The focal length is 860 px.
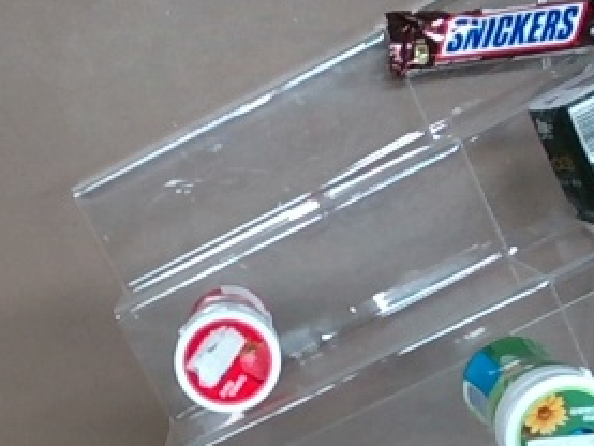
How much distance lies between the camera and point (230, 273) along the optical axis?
57.1cm

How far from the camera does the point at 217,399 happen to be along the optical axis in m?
0.408

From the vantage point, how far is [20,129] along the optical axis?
557 millimetres

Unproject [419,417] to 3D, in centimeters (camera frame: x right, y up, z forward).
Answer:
(7.6, -12.2, 53.0)

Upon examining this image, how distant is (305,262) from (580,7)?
0.746ft

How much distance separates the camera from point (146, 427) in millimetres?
586

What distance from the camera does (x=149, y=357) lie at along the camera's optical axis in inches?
22.61

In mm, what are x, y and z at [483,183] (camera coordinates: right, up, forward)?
(124, 26, 579)

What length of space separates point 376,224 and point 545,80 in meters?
0.139

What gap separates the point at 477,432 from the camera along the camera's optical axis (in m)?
0.511

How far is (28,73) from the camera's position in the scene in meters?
0.555

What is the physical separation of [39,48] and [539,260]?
0.358 m

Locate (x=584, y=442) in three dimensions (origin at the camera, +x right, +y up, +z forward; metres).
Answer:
(0.117, -0.090, 0.350)

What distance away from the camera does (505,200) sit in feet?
1.908

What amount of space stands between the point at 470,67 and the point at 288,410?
0.252m

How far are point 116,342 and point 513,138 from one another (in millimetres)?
298

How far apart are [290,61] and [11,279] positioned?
23.7cm

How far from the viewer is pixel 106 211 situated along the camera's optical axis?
564mm
